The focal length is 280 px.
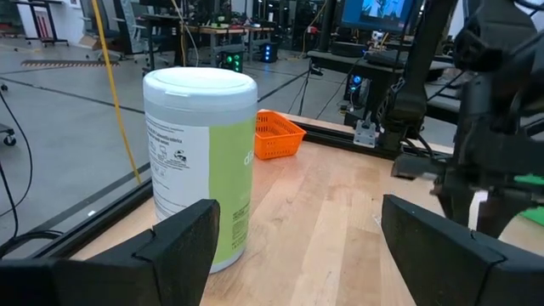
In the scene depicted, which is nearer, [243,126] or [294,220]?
[243,126]

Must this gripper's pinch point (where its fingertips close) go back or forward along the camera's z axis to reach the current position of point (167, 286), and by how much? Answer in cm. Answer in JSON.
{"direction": "back", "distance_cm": 4.4}

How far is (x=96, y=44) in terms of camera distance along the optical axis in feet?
17.595

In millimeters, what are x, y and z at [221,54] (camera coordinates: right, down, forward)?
(-849, -1624, 4417)

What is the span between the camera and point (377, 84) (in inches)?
41.95

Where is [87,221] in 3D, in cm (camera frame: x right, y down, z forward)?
(-23.8, 8.4, 34.8)

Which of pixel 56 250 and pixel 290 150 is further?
pixel 290 150

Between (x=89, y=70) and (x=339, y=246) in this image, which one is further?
(x=89, y=70)

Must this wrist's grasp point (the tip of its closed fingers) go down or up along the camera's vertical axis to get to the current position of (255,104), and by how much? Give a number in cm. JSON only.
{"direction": "up", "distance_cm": 6.9}

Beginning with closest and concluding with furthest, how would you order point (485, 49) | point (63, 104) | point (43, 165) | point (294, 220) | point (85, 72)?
point (485, 49)
point (294, 220)
point (43, 165)
point (63, 104)
point (85, 72)

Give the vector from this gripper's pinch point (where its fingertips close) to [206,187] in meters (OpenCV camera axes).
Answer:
(-0.075, 0.011, 0.151)

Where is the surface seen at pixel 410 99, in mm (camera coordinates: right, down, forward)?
(288, -119, 582)

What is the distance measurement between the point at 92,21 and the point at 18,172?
4.618 meters

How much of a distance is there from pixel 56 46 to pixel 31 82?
2.472 m

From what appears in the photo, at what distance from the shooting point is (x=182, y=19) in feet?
11.566

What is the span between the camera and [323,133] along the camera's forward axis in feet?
2.364

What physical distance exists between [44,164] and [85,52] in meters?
4.315

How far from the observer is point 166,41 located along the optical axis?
4.073 meters

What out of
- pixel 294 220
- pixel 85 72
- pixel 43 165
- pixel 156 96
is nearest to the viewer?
pixel 156 96

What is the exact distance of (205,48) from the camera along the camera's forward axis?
4.280 metres

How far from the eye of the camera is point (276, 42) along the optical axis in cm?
525.1

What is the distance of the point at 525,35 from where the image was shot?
30.8 cm

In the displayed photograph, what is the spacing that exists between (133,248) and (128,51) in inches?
233.22

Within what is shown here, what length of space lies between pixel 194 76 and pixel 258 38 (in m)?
5.448

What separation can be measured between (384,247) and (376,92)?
83.1 cm

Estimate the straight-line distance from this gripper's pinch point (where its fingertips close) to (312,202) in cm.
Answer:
36.3

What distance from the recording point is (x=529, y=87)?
0.242 meters
